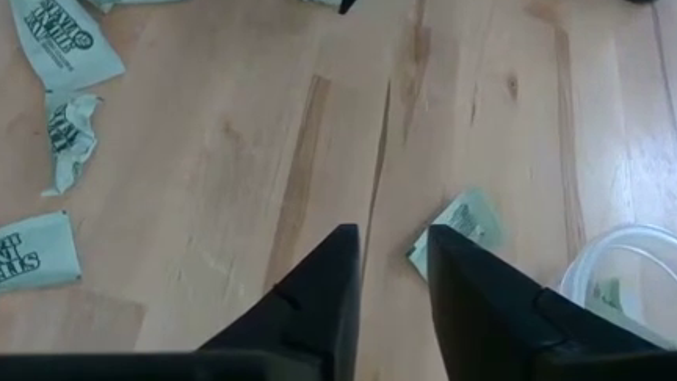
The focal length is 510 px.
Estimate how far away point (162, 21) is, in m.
0.258
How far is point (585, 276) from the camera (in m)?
0.224
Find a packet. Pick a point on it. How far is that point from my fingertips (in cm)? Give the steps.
Where the fingertips would meet: at (405, 251), depth ≈ 10.9 cm
Packet: at (71, 55), depth ≈ 23.0 cm
Ahead = object depth - fingertip depth = 23.0 - 10.9 = 12.1 cm
Right of the fingertips ≈ -13.9 cm
Down from the fingertips ≈ -6.8 cm
Total distance = √(ahead² + right² + down²) = √(12.1² + (-13.9)² + (-6.8)²) = 19.6 cm
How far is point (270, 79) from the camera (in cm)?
26.7
